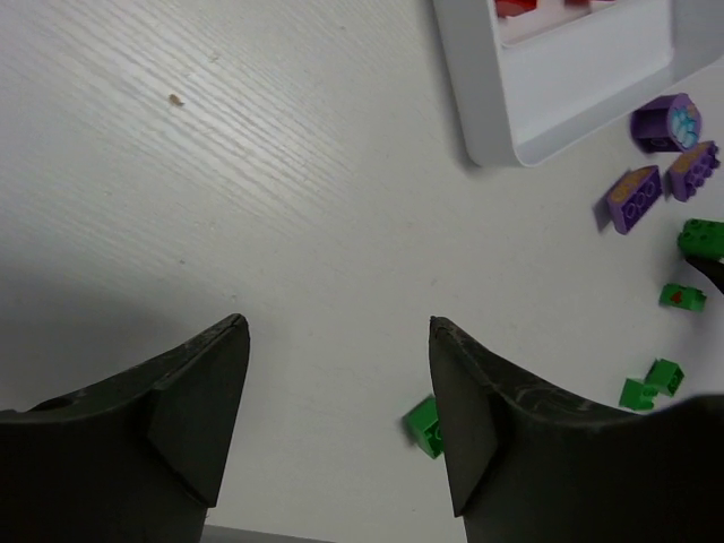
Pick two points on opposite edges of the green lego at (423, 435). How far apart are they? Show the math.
Actual size: about 3.7 cm
Endpoints: (418, 404), (426, 454)
Size in the image = sqrt((426 - 418)^2 + (454 - 404)^2) = 51 px
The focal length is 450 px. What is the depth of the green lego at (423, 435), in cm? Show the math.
Distance from the camera = focal length * actual size / size in the image = 450 * 3.7 / 51 = 32.6 cm
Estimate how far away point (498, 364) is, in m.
0.099
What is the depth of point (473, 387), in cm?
9.0
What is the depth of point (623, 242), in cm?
43.5
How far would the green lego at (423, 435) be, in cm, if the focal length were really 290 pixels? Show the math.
Distance from the camera = focal length * actual size / size in the image = 290 * 3.7 / 51 = 21.0 cm
